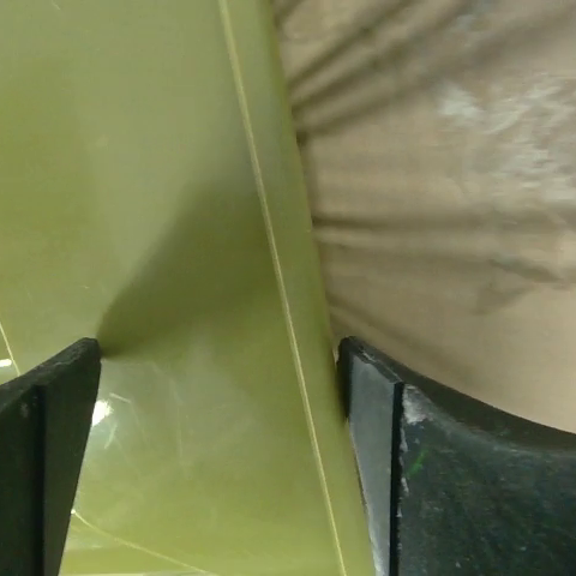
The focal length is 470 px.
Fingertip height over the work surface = 11.4 centimeters
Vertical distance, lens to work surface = 14.4 centimeters
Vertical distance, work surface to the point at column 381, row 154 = 0.0 centimeters
